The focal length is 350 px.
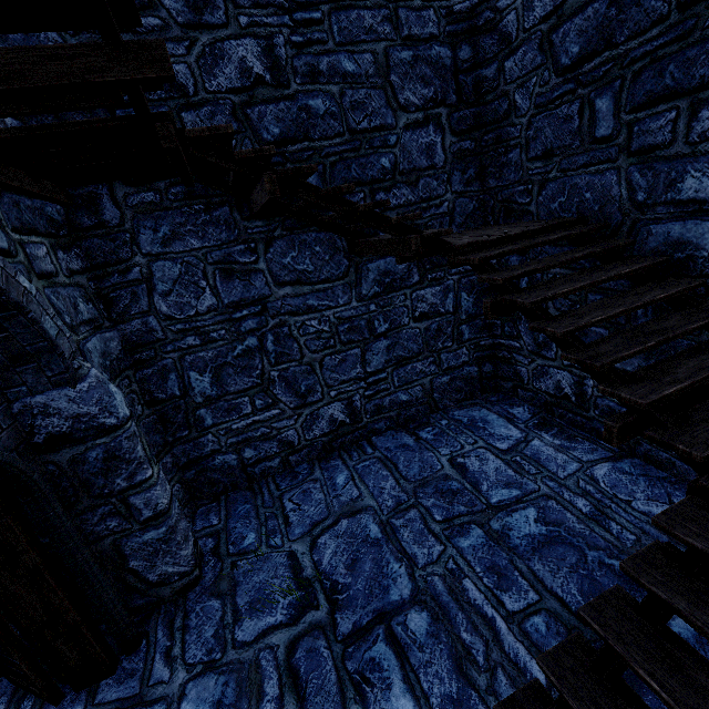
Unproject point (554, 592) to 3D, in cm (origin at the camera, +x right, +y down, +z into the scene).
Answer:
(195, 232, 346)

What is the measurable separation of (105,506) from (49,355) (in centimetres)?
166

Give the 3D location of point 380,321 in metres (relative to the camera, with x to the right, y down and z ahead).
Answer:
(0.44, -0.55, 5.95)

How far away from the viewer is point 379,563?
4113 millimetres

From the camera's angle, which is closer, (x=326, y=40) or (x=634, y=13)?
(x=634, y=13)

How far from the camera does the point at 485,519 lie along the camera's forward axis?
439cm

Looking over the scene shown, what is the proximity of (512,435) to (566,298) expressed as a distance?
2284 millimetres

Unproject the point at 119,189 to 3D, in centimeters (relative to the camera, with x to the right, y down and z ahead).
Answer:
(-285, -199, 429)

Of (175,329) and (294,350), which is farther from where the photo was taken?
(294,350)

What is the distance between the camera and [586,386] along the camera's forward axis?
5.22 meters

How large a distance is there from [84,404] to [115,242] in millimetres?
2208

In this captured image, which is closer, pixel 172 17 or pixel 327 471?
pixel 172 17

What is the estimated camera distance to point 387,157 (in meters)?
5.27

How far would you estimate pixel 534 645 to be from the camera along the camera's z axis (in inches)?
122

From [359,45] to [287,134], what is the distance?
1.54 meters

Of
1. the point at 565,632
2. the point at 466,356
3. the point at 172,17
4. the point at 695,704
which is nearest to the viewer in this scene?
the point at 695,704

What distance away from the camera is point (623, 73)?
3.68 meters

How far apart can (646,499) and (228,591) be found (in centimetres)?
506

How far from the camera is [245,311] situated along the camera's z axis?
16.9 feet

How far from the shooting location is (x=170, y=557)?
159 inches

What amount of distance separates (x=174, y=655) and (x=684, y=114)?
725cm

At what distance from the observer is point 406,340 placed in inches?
245

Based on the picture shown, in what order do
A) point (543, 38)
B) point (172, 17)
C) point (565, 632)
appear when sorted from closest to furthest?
point (565, 632) < point (172, 17) < point (543, 38)
